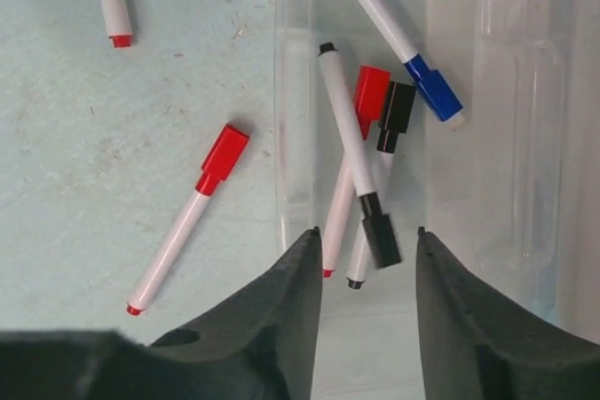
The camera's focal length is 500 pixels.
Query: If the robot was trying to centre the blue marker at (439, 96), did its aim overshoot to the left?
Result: Yes.
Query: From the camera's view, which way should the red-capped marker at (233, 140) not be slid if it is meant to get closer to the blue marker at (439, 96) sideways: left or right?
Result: Left.
